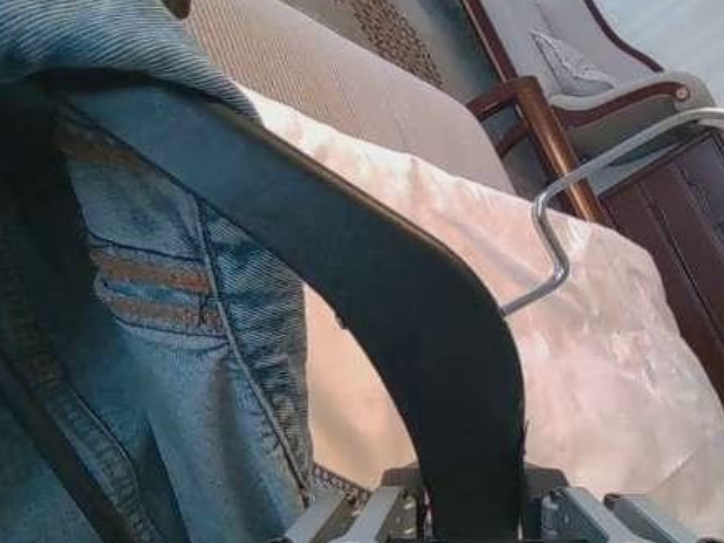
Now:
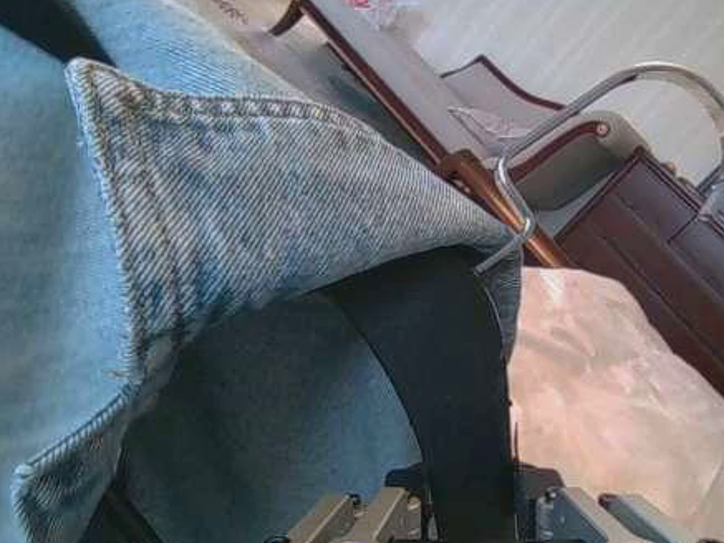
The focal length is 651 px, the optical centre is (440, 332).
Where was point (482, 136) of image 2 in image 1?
[557, 70]
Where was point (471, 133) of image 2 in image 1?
[547, 63]
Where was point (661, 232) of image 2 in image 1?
[711, 216]
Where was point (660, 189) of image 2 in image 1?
[723, 171]
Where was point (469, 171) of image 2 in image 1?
[530, 99]
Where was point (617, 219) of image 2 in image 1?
[670, 191]
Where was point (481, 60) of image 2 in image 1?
out of view
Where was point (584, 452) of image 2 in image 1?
[552, 406]
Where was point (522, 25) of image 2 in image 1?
out of view
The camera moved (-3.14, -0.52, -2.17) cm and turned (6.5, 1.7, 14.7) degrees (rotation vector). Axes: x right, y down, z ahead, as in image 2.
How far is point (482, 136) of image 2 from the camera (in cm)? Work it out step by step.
Match in image 1: (557, 70)
Lens distortion: small
Without the rotation = (557, 70) rotated by (-6.5, -1.7, -14.7) degrees = (475, 135)
Disparity in x = 475 - 482 = -7 px, too small to triangulate
Depth by eye: about 294.0 cm
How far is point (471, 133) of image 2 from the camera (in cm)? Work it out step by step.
Match in image 1: (547, 63)
Lens distortion: small
Without the rotation = (547, 63) rotated by (-6.5, -1.7, -14.7) degrees = (464, 131)
Disparity in x = 464 - 471 = -7 px, too small to triangulate
Depth by eye: about 296.0 cm
